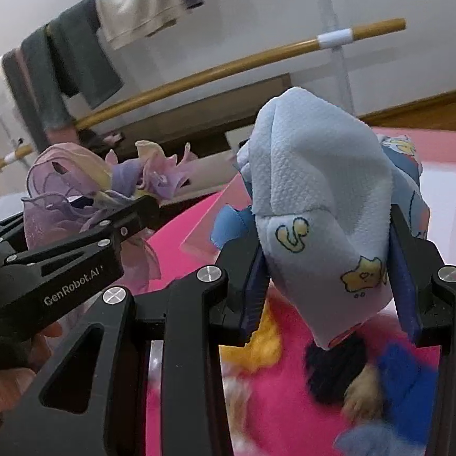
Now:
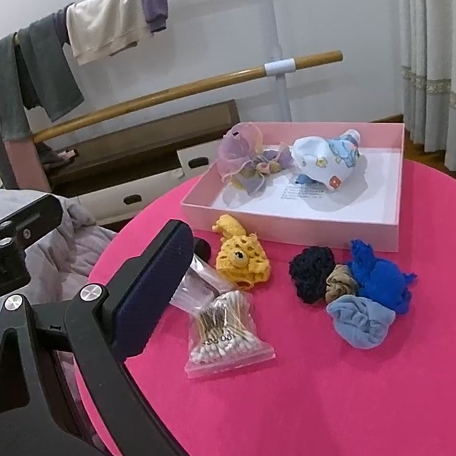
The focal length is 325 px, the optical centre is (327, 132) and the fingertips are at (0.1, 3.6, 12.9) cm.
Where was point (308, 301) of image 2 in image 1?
[325, 401]
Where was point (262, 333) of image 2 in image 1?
[259, 432]
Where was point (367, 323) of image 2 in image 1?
out of view
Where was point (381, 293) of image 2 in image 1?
[416, 420]
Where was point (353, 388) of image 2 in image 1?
out of view
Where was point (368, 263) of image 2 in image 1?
[406, 379]
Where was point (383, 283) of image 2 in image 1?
[421, 409]
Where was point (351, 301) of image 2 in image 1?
[368, 438]
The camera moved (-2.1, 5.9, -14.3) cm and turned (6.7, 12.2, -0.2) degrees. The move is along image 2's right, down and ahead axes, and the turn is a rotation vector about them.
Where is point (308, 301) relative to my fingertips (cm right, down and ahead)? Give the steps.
Match in image 1: (325, 401)
Lens distortion: too large to triangulate
Estimated depth ≈ 29.6 cm
Right of the camera ≈ -1.9 cm
Down from the camera ≈ 17.0 cm
Offset = (right, down, depth) - fingertips = (-1.9, 17.0, 29.6) - (0.1, 3.6, 12.9) = (-2.0, 13.4, 16.7) cm
Between the fingers? no
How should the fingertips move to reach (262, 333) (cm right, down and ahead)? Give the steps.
Match in image 1: (259, 432)
Lens distortion: too large to triangulate
Estimated depth ≈ 27.1 cm
Right of the camera ≈ -6.4 cm
Down from the camera ≈ 19.8 cm
Offset = (right, down, depth) - fingertips = (-6.4, 19.8, 27.1) - (0.1, 3.6, 12.9) = (-6.5, 16.2, 14.2) cm
Between the fingers? no
